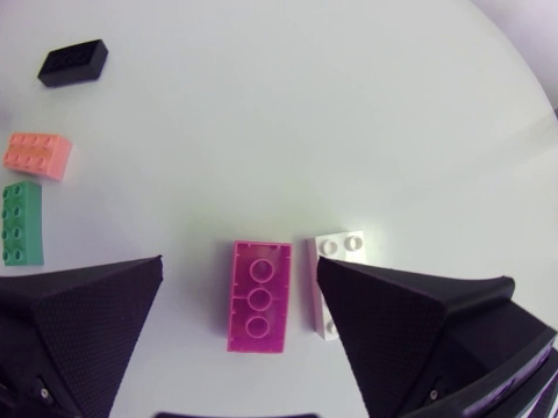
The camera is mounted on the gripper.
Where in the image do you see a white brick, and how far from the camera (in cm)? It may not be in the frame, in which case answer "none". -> [343, 245], 15.0 centimeters
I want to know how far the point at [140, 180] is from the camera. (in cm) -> Roughly 15.8 centimeters.
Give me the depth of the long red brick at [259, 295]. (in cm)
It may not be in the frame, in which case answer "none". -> Roughly 13.9 centimeters.
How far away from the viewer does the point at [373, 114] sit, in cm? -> Roughly 19.1 centimeters.
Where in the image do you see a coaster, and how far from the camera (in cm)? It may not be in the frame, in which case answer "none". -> none
